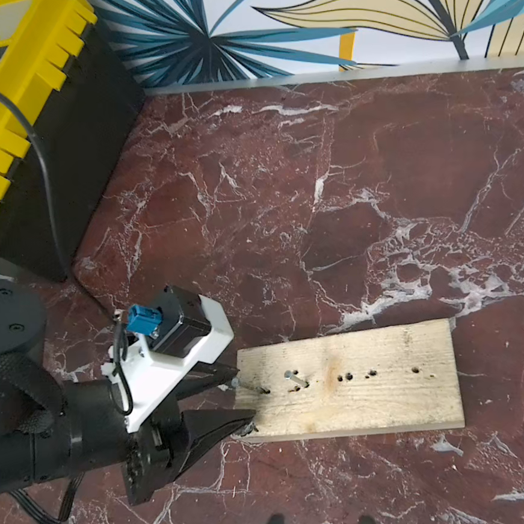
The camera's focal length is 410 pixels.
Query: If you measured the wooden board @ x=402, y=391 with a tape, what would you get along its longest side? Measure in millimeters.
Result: 199 millimeters
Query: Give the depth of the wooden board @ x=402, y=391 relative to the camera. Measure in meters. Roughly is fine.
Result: 0.34 meters
